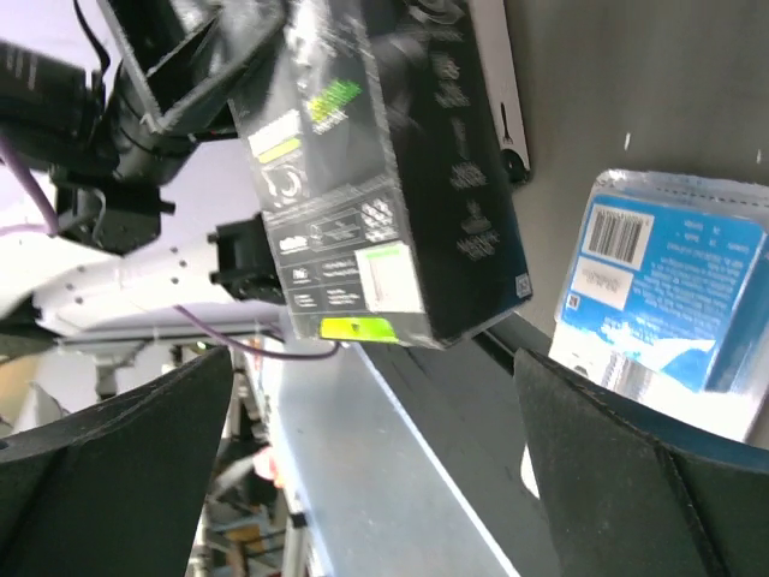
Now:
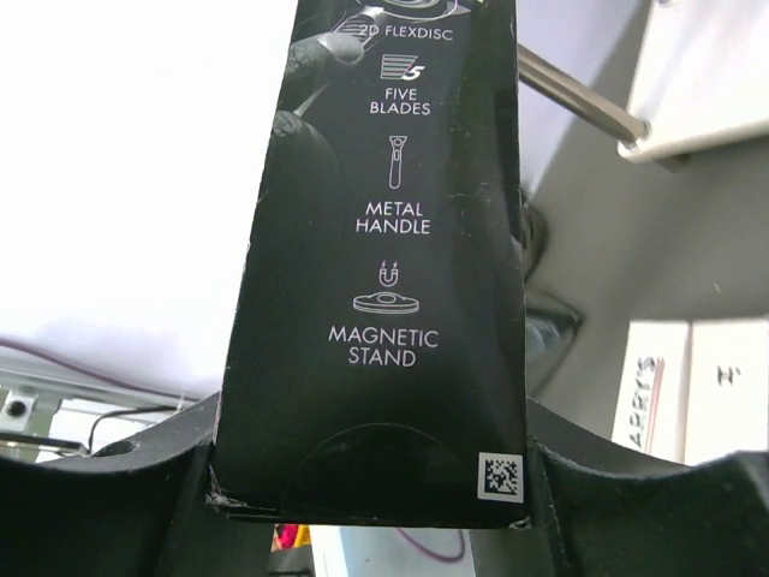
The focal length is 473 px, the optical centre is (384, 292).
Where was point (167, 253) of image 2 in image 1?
out of view
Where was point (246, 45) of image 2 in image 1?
out of view
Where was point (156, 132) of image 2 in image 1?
out of view
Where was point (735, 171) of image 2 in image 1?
out of view
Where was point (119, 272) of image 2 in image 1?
out of view
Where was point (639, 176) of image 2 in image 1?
out of view
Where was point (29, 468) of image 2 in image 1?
on the gripper
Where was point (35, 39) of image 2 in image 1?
out of view
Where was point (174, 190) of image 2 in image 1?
out of view
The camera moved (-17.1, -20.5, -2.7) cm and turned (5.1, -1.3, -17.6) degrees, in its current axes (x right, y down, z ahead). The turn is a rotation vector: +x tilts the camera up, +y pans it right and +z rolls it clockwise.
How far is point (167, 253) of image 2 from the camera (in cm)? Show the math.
Same point in image 1: out of view, so can't triangulate
Depth ≈ 67.8 cm
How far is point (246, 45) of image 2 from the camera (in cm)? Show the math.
Same point in image 1: out of view, so can't triangulate
Depth ≈ 57.6 cm
